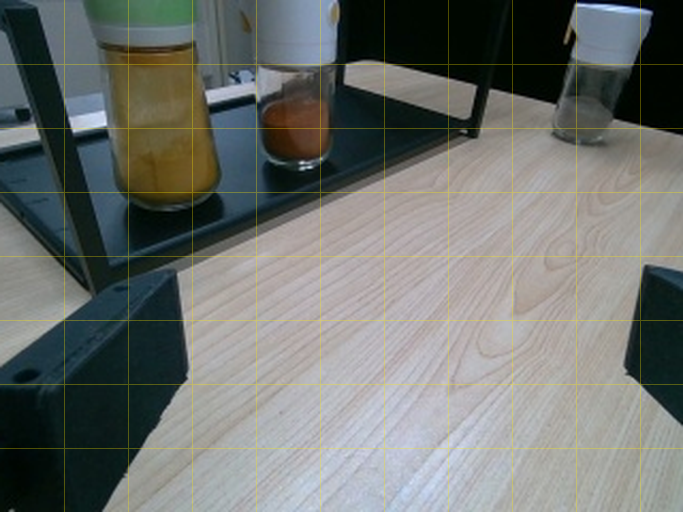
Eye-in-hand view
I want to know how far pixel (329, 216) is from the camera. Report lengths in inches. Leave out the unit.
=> 14.1
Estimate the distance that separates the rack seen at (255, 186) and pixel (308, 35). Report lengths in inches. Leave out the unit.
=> 4.6
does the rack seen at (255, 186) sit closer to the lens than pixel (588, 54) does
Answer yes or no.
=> Yes
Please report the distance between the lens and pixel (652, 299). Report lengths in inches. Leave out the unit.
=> 3.4
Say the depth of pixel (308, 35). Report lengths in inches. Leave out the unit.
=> 13.0
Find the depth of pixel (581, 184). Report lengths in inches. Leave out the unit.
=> 16.9
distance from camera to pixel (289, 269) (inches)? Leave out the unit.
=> 11.8
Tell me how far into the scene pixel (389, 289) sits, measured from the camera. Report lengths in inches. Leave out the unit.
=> 11.3
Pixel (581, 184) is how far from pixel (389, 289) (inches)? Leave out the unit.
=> 10.2
